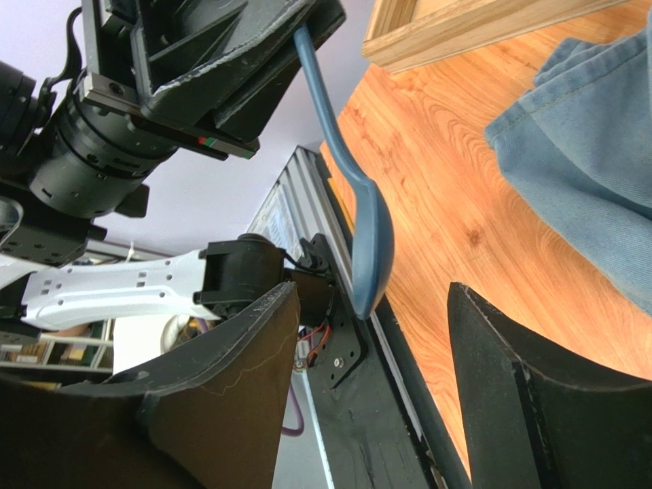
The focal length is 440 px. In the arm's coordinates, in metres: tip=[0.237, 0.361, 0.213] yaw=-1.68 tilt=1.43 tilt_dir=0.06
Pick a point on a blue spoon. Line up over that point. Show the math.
Blue spoon: at (373, 226)
Where the gripper would land: (624, 367)
Offset right in the picture: about 0.019 m (measured parallel to the ground, though from here the point appears left of the landing spot)
Offset up in the picture: about 0.013 m
Picture right, in the arm's axes = (cos(yaw), sin(yaw)) = (cos(-1.68), sin(-1.68)) = (-0.109, -0.994)
Picture up, in the arm's axes = (-sin(yaw), cos(yaw)) = (0.994, -0.109)
Move = offset right * picture right + offset up * picture up = 0.019 * (-0.109, -0.994) + 0.013 * (0.994, -0.109) = (0.011, -0.020) m
Target = tip + move = (0.237, 0.361) + (0.011, -0.020) = (0.248, 0.341) m
Length of the move = sqrt(0.011^2 + (-0.020)^2) = 0.023 m
Already lined up (within 0.02 m)? 0.023 >= 0.02, so no
